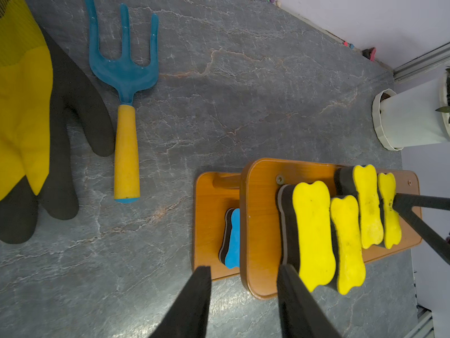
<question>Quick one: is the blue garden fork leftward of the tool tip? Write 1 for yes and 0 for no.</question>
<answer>1</answer>
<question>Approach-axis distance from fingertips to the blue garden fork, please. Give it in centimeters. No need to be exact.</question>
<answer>18 centimetres</answer>
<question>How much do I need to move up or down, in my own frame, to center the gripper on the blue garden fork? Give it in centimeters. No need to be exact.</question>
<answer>8 centimetres up</answer>
